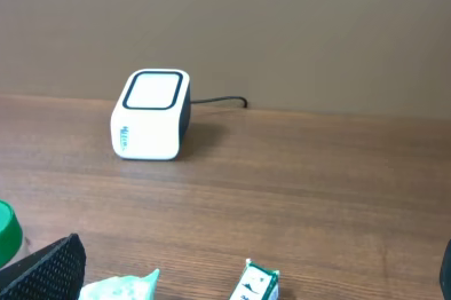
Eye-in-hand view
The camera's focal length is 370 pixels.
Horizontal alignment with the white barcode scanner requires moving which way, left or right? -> left
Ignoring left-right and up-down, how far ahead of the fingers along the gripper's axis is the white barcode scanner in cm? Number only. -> 36.6
